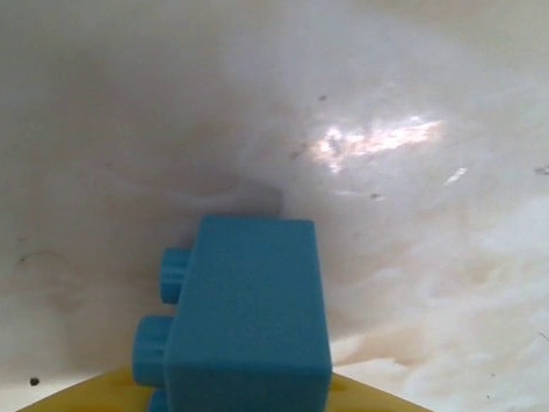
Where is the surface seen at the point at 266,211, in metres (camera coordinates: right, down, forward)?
(-0.002, 0.001, 0.081)

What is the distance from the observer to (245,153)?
75mm

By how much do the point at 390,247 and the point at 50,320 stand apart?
6.8cm

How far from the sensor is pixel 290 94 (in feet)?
0.234

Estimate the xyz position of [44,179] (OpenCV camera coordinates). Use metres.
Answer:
(-0.036, -0.004, 0.069)

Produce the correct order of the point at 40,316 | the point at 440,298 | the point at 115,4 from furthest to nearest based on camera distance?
the point at 440,298, the point at 40,316, the point at 115,4

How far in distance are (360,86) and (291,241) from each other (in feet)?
0.087

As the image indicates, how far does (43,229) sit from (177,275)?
0.024 meters

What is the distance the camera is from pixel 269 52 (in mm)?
67

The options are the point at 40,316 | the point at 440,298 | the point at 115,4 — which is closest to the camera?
the point at 115,4

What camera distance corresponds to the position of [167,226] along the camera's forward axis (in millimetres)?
78

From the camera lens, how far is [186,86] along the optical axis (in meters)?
0.067

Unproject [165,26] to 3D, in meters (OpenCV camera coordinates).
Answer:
(-0.015, -0.025, 0.062)

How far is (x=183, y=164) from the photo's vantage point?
0.240 ft

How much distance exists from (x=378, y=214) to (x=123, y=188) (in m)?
0.046

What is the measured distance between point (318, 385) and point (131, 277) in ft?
0.141

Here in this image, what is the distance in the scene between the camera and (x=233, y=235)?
7.3 cm

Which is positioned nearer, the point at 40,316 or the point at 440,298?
the point at 40,316

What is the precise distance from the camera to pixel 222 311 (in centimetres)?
5.9

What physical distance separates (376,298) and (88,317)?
5.9 cm

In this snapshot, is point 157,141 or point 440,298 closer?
point 157,141

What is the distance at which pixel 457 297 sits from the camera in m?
0.104
